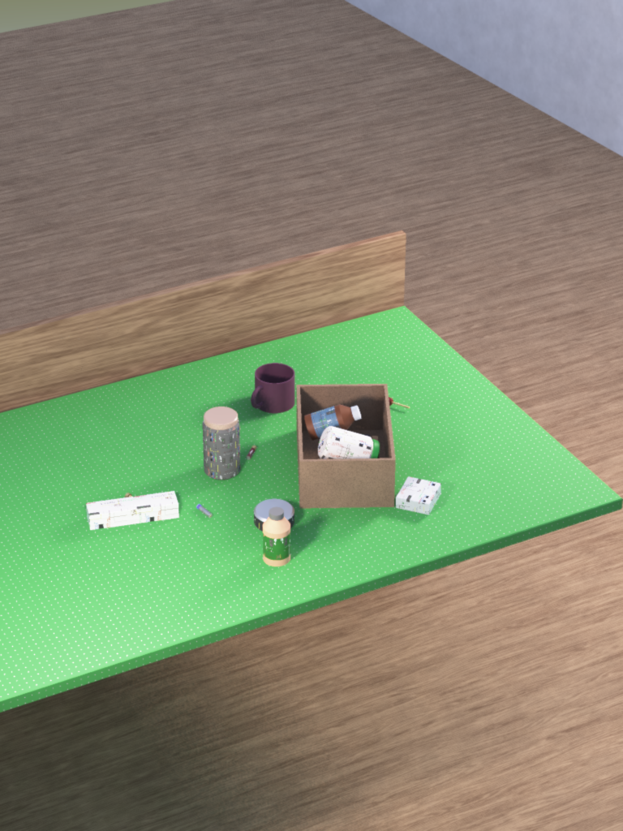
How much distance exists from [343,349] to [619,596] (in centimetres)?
109.1

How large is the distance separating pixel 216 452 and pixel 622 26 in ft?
11.88

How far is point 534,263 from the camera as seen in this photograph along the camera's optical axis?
22.381 feet

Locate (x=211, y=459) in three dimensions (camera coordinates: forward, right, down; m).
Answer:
(4.300, -0.215, 0.095)

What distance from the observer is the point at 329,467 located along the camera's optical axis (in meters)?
4.19

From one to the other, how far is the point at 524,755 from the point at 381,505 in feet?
2.92

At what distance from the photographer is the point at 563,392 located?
613.3 centimetres

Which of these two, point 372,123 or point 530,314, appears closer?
point 530,314

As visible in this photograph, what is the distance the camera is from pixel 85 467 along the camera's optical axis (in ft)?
14.34

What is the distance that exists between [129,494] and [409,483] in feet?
1.95

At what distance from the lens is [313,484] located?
165.70 inches

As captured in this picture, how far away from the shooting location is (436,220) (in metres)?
7.08

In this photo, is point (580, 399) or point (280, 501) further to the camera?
point (580, 399)

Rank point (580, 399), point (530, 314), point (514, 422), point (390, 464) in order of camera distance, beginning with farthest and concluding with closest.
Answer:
point (530, 314)
point (580, 399)
point (514, 422)
point (390, 464)

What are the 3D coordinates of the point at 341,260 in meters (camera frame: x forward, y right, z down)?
(4.829, 0.073, -0.374)

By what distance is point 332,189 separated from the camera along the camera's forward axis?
7286 millimetres

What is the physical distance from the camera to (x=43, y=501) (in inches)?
167.78

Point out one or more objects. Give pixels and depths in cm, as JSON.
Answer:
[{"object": "mug", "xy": [274, 388], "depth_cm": 451.5}, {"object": "bottle", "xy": [332, 419], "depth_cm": 429.4}]
